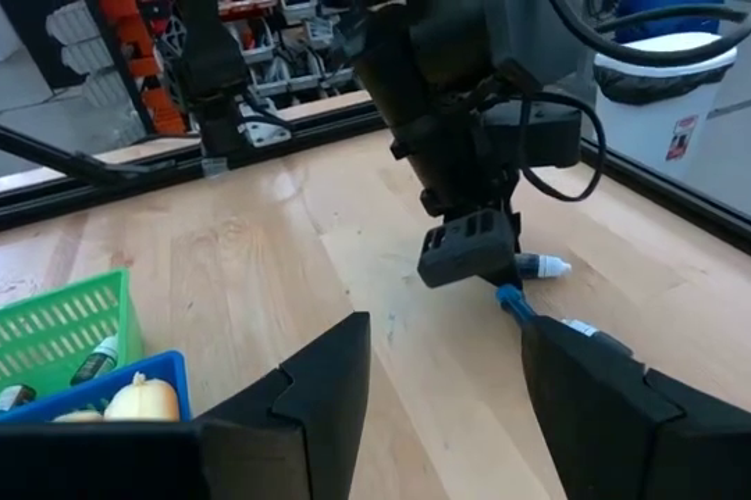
Where's the bottle at x=100, y=361 relative to the claw, left or right?
Answer:
Left.
Please tell me how far I should go up or down in the gripper frame to center on the bottle at x=100, y=361.
Answer:
Down by 5.0 inches.
What's the approach-axis offset to the bottle at x=100, y=361 from the fingertips?
Answer:
Approx. 6.7 inches.
